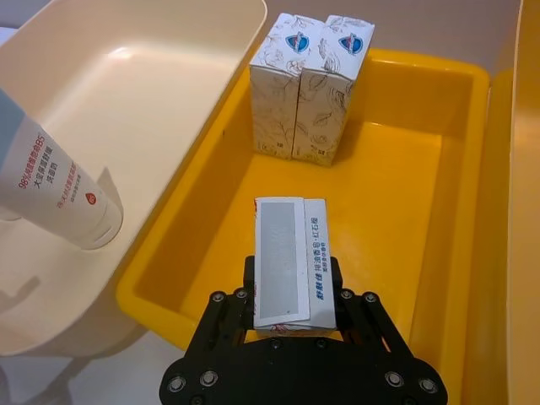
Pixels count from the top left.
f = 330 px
Tell me the distance between the camera and pixel <357, 256>. (in m) Answer in a sentence.
Along the camera's viewing axis, pixel <357, 256> is 0.252 m out.
Report the depth value at pixel <305, 280>. (in m) Answer in a sentence.
Pixel <305, 280> is at a depth of 0.144 m.
Work out how far pixel <17, 302> is from the camera's viewpoint. (in m) Answer in a sentence.
The image puts pixel <17, 302> at a depth of 0.265 m.
Can you tell me which is farther away, pixel <501, 377> or pixel <213, 72>? Answer in a sentence.
Comparing pixel <213, 72> and pixel <501, 377>, the more distant object is pixel <213, 72>.
I'd like the distance from the camera to pixel <191, 353>. (in m) Answer in a sentence.
The estimated depth of pixel <191, 353> from the camera is 0.122 m.
Tell me how far into the scene pixel <185, 179> sits, measured from the camera. (in m) Answer in a sentence.
Pixel <185, 179> has a depth from the camera of 0.218 m.
